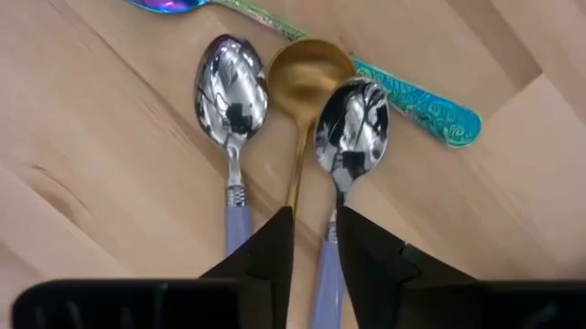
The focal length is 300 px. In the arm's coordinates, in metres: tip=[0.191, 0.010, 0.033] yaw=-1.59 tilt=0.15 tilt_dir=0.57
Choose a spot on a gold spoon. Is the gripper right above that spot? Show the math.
Gold spoon: pixel (307, 68)
Going straight down, the gripper lands at: (318, 183)
Error right in the image ≈ -0.006 m
Error up in the image ≈ 0.055 m
Image right, in the arm's axes = (cos(yaw), sin(yaw)) = (cos(-1.59), sin(-1.59)) = (-0.019, -1.000)
Image up, in the arm's axes = (-sin(yaw), cos(yaw)) = (1.000, -0.019)
Move = error right × image right + error up × image up = -0.006 × (-0.019, -1.000) + 0.055 × (1.000, -0.019) = (0.055, 0.005) m
Goal = tip + move = (0.191, 0.010) + (0.055, 0.005) = (0.246, 0.015) m
Length of the move = √(0.055² + 0.005²) = 0.055 m
Lined up (within 0.02 m)? 0.055 ≥ 0.02, so no
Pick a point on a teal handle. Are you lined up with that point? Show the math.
Teal handle: pixel (402, 91)
Going straight down, the gripper lands at: (318, 183)
Error right in the image ≈ 0.037 m
Error up in the image ≈ 0.046 m
Image right, in the arm's axes = (cos(yaw), sin(yaw)) = (cos(-1.59), sin(-1.59)) = (-0.019, -1.000)
Image up, in the arm's axes = (-sin(yaw), cos(yaw)) = (1.000, -0.019)
Move = error right × image right + error up × image up = 0.037 × (-0.019, -1.000) + 0.046 × (1.000, -0.019) = (0.045, -0.038) m
Goal = tip + move = (0.191, 0.010) + (0.045, -0.038) = (0.236, -0.028) m
Length of the move = √(0.045² + (-0.038)²) = 0.059 m
Lined up (within 0.02 m)? 0.059 ≥ 0.02, so no
